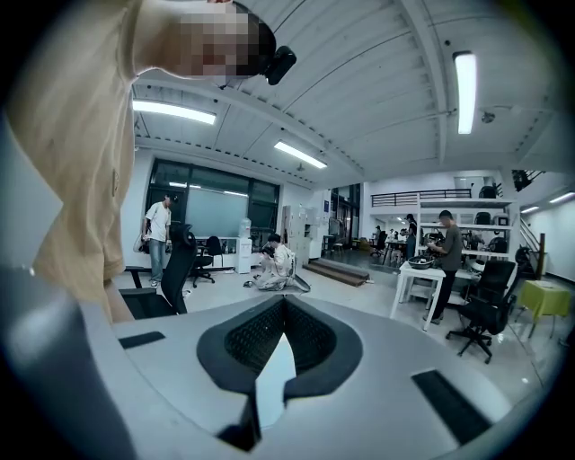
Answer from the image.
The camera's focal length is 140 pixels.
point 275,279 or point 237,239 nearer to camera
Point 275,279 is closer to the camera.
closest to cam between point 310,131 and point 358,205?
Point 310,131 is the nearer one.
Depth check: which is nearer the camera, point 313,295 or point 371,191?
Closer: point 313,295
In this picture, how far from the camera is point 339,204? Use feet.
Maybe 17.4 ft.
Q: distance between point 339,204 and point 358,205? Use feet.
Just about 3.1 ft.
